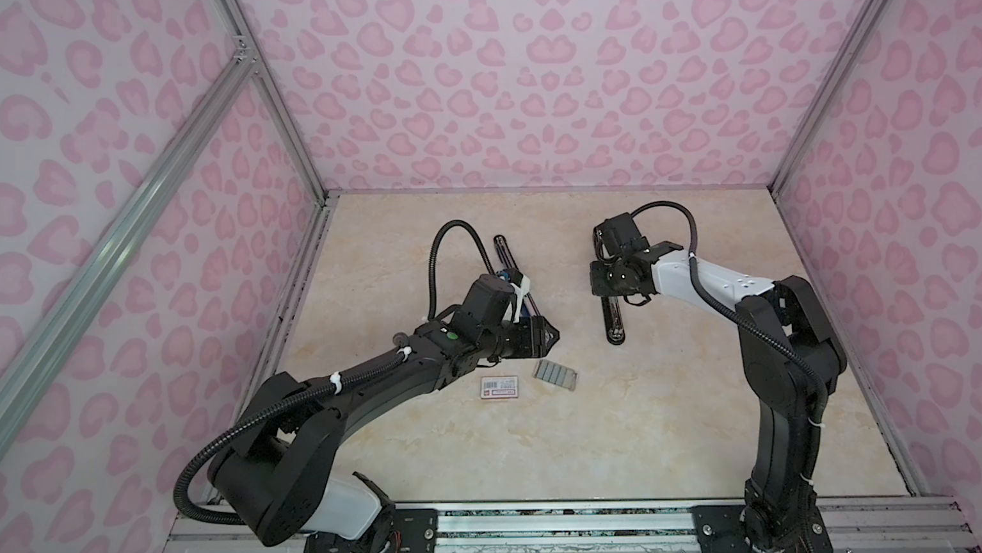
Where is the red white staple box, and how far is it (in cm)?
(491, 387), 88.8 cm
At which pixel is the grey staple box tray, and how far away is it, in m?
(555, 373), 0.918 m
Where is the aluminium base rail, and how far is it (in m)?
(452, 545), 0.744 m
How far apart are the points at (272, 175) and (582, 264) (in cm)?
71.5
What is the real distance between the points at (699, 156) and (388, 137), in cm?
76.5
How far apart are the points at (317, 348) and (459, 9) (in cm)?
71.9
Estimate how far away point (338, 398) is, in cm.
47.3
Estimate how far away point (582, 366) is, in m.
0.94
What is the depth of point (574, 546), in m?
0.74
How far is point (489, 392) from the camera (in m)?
0.89
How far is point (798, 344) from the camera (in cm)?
54.3
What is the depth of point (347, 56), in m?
0.98
